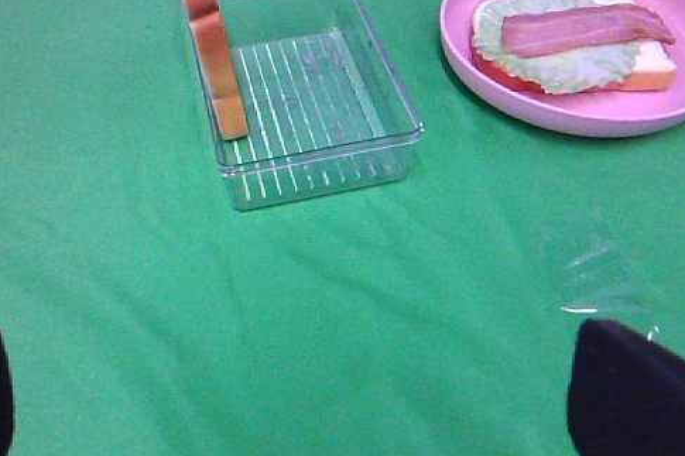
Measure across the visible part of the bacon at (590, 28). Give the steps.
Physical size ~ 11.9 cm
Edges: (504, 37), (662, 21)
Size in pixels = sqrt((662 - 504)**2 + (37 - 21)**2) = 159 px
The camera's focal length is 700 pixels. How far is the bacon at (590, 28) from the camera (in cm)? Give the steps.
Depth = focal length * physical size / size in pixels = 700 * 11.9 / 159 = 52.4 cm
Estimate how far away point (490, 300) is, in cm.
41.2
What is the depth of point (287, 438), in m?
0.362
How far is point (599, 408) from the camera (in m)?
0.110
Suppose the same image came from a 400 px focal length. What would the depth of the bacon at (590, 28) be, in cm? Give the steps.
Depth = focal length * physical size / size in pixels = 400 * 11.9 / 159 = 29.9 cm
